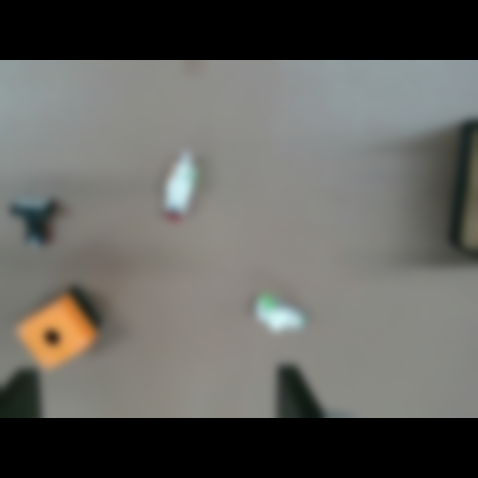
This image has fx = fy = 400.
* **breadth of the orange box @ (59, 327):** 98mm.
